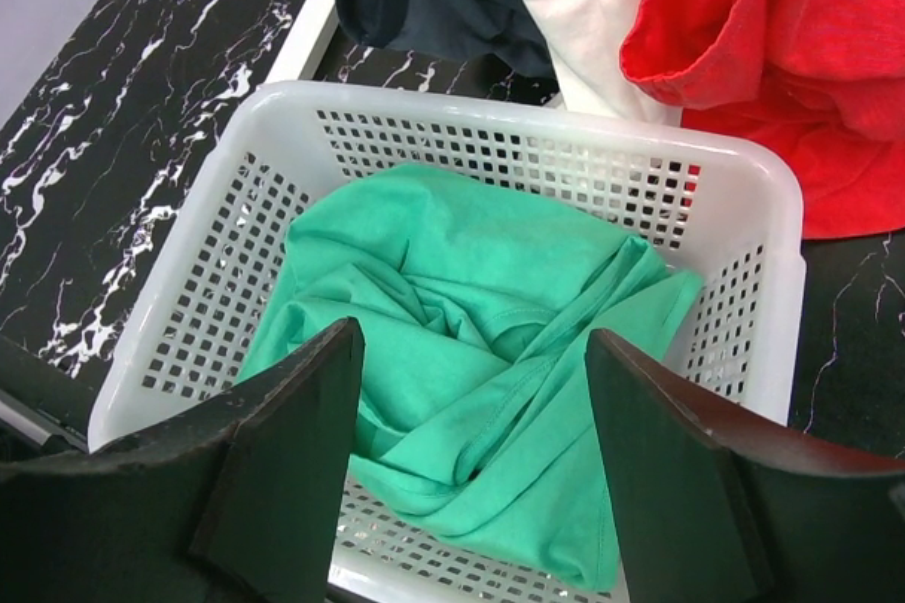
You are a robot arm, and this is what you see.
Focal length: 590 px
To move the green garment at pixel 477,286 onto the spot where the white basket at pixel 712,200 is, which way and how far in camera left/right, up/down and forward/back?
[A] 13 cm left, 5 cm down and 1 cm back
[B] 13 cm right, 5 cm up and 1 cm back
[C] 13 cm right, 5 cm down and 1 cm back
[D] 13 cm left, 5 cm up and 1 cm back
[B]
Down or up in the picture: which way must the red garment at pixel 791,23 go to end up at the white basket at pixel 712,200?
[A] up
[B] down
[B]
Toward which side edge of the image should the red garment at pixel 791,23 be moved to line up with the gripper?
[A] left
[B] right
[A]
